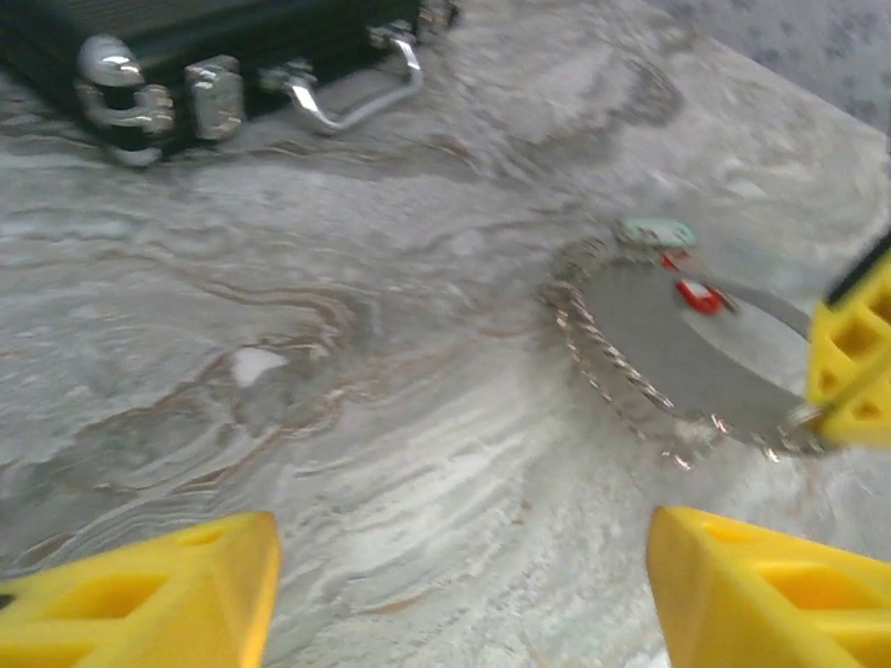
Question: left or right for the pale loop-edged disc near (668, 347)
Answer: Right

Question: From the tips of the fingers, how far forward along the approach axis is the pale loop-edged disc near (668, 347)?
Answer: 18.9 centimetres

